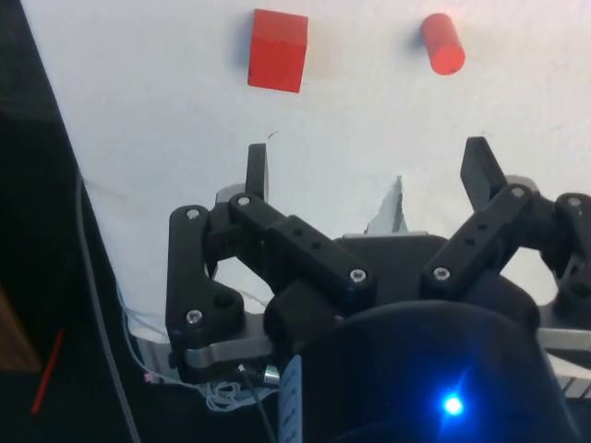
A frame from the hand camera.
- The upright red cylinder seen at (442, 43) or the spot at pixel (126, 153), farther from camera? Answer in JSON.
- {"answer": "spot at pixel (126, 153)"}
